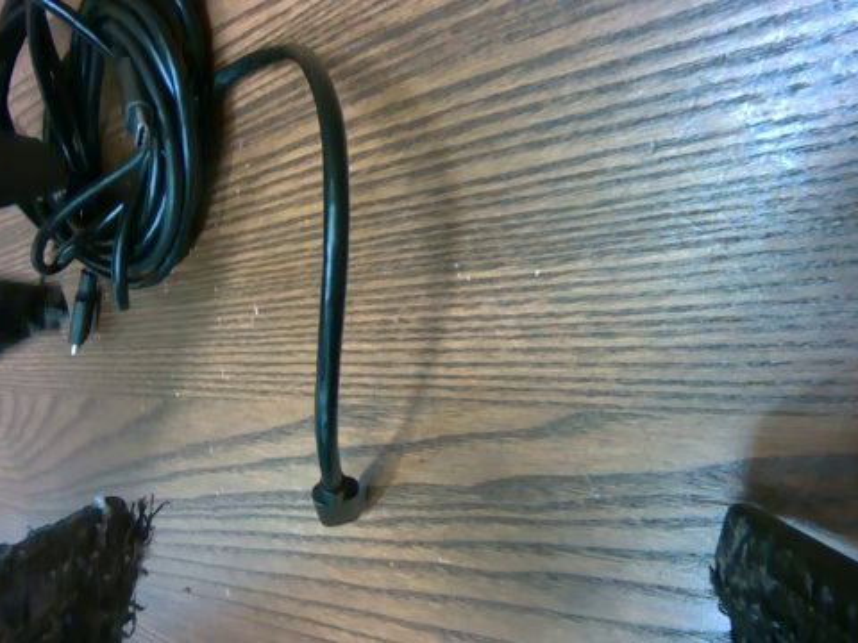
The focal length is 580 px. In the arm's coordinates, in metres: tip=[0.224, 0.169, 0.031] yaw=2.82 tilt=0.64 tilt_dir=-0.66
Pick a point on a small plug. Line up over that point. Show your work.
Small plug: at (88, 302)
Going straight down, the gripper lands at: (549, 440)
Error right in the image ≈ -0.218 m
Error up in the image ≈ 0.004 m
Image right, in the arm's axes = (cos(yaw), sin(yaw)) = (cos(2.82), sin(2.82)) = (-0.949, 0.316)
Image up, in the arm's axes = (-sin(yaw), cos(yaw)) = (-0.316, -0.949)
Move = error right × image right + error up × image up = -0.218 × (-0.949, 0.316) + 0.004 × (-0.316, -0.949) = (0.206, -0.073) m
Goal = tip + move = (0.224, 0.169) + (0.206, -0.073) = (0.430, 0.096) m
Length of the move = √(0.206² + (-0.073)²) = 0.219 m
Lined up to begin with (within 0.02 m)? 0.219 ≥ 0.02, so no
